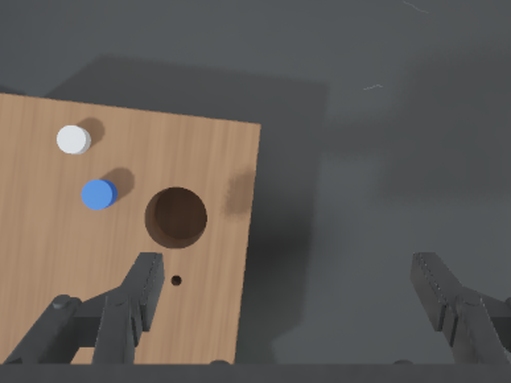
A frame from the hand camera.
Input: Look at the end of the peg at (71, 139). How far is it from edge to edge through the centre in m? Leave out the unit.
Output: 0.011
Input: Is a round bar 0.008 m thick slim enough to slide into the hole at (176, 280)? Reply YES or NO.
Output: NO
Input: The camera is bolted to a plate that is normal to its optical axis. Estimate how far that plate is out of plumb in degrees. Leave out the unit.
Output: 86
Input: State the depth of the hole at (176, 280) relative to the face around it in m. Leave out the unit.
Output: 0.008
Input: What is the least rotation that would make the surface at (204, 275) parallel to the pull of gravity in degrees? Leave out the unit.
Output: 90
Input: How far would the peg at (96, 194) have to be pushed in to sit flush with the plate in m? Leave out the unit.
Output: 0.009
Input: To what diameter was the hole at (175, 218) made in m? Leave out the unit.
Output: 0.026
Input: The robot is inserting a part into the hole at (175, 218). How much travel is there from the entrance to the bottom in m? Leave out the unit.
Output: 0.030
